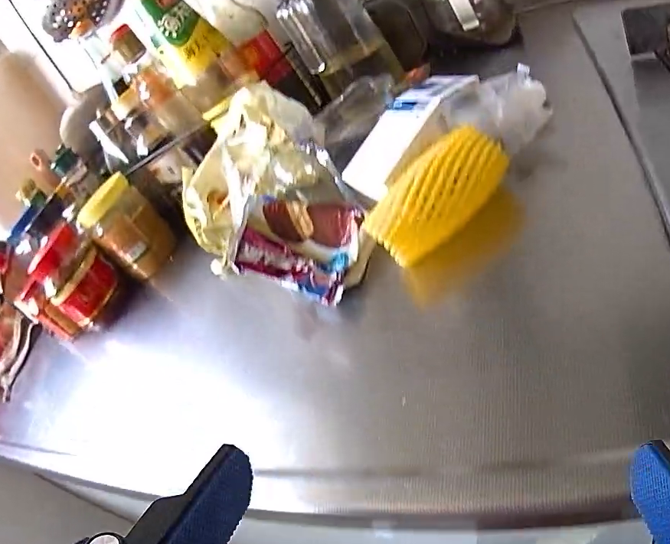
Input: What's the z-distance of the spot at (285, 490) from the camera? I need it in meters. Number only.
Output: 0.224
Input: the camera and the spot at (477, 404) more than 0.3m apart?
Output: No.
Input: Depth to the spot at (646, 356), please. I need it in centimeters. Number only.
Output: 16.4
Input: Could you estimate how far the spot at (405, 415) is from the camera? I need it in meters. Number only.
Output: 0.215
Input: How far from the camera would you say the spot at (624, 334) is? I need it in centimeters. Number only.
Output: 17.7
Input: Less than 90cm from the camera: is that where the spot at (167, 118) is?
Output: Yes.
